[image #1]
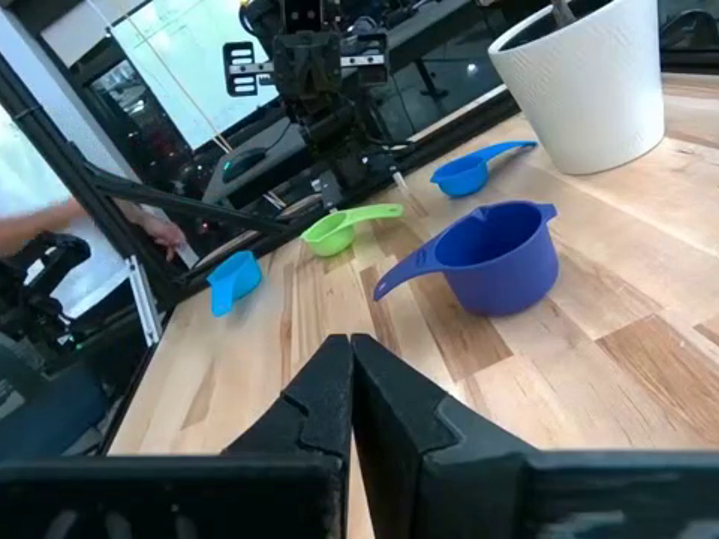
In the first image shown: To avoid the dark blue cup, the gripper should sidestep left.
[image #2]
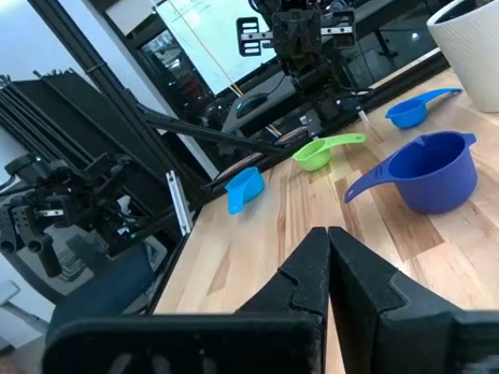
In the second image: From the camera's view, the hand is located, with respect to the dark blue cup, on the left.
